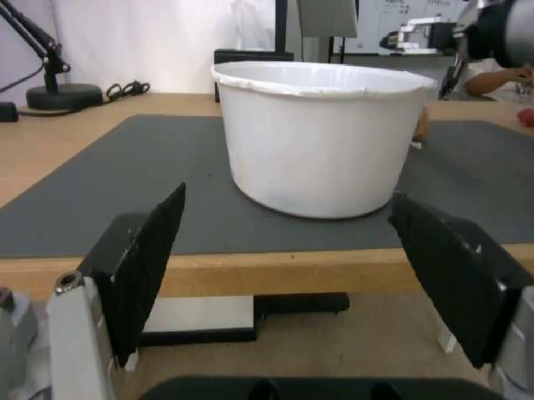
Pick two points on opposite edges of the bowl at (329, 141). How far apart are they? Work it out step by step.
Actual size ≈ 18.2 cm
Edges: (225, 133), (408, 148)
Size in pixels = √((408 − 225)² + (148 − 133)²) = 184 px
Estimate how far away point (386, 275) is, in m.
0.225
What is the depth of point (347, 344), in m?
1.143
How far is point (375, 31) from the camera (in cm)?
268.2
